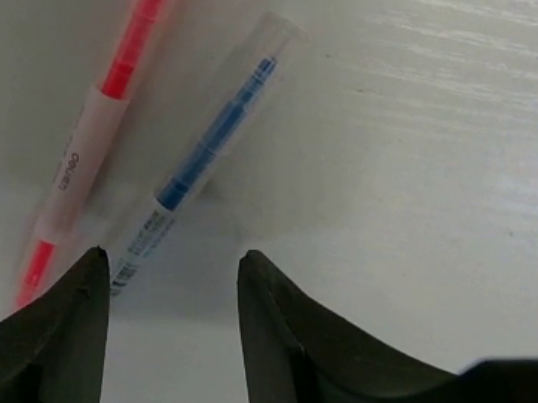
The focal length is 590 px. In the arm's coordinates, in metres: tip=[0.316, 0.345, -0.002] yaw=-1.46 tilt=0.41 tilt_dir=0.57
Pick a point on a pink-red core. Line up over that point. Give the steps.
Pink-red core: pixel (133, 55)
Spot straight below the gripper: (182, 233)
Offset right in the picture ≈ -0.011 m
Offset up in the picture ≈ 0.049 m
Picture right, in the arm's axes = (cos(yaw), sin(yaw)) = (cos(-1.46), sin(-1.46)) = (0.111, -0.994)
Picture up, in the arm's axes = (-sin(yaw), cos(yaw)) = (0.994, 0.111)
Move = offset right * picture right + offset up * picture up = -0.011 * (0.111, -0.994) + 0.049 * (0.994, 0.111) = (0.047, 0.016) m
Target = tip + move = (0.316, 0.345) + (0.047, 0.016) = (0.363, 0.361) m
Length of the move = sqrt(0.047^2 + 0.016^2) = 0.050 m
Already lined up (within 0.02 m)? 0.050 >= 0.02, so no
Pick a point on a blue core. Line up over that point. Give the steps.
Blue core: pixel (211, 144)
Spot straight below the gripper: (182, 233)
Offset right in the picture ≈ 0.008 m
Offset up in the picture ≈ 0.027 m
Picture right, in the arm's axes = (cos(yaw), sin(yaw)) = (cos(-1.46), sin(-1.46)) = (0.111, -0.994)
Picture up, in the arm's axes = (-sin(yaw), cos(yaw)) = (0.994, 0.111)
Move = offset right * picture right + offset up * picture up = 0.008 * (0.111, -0.994) + 0.027 * (0.994, 0.111) = (0.028, -0.005) m
Target = tip + move = (0.316, 0.345) + (0.028, -0.005) = (0.344, 0.340) m
Length of the move = sqrt(0.028^2 + (-0.005)^2) = 0.028 m
Already lined up (within 0.02 m)? 0.028 >= 0.02, so no
